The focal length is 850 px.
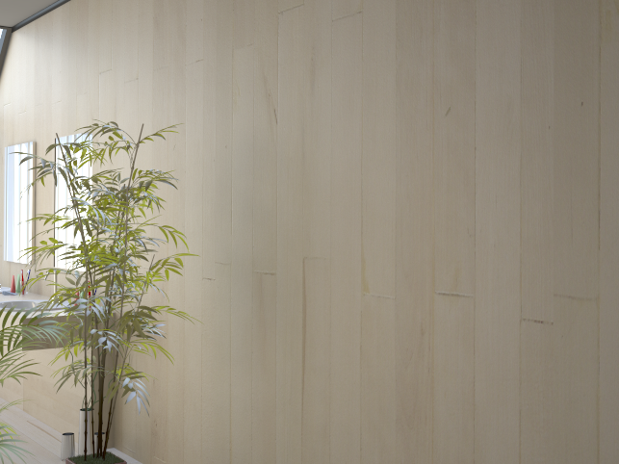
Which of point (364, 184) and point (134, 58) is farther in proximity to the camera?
point (134, 58)

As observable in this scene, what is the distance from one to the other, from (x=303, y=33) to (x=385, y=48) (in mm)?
511

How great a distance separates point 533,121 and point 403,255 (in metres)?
0.69

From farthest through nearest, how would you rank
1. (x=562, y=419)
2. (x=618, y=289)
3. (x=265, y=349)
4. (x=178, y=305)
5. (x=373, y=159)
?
(x=178, y=305) > (x=265, y=349) > (x=373, y=159) > (x=562, y=419) > (x=618, y=289)

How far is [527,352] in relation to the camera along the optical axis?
251cm

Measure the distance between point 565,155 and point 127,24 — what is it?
3072mm

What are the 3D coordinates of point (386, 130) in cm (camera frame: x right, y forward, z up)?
(27, 300, 36)

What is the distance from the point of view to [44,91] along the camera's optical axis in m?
5.84

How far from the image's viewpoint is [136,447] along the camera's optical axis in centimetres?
466

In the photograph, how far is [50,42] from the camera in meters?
5.75

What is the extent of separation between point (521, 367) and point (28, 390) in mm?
4094

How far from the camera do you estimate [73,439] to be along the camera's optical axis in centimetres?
466

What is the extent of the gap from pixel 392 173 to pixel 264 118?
86 cm

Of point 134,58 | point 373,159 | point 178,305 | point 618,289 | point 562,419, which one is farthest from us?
point 134,58

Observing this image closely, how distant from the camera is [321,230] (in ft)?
10.8

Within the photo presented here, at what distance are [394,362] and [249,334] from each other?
0.93 metres

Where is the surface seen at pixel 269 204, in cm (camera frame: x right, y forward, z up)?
(-17, 360, 12)

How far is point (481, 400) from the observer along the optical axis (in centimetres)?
265

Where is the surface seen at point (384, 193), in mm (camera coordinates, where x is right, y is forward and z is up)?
(265, 3006, 135)

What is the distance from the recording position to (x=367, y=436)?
3093 mm

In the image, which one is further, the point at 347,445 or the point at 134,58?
the point at 134,58

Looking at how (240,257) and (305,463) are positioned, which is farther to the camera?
(240,257)

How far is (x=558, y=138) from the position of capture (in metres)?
2.41
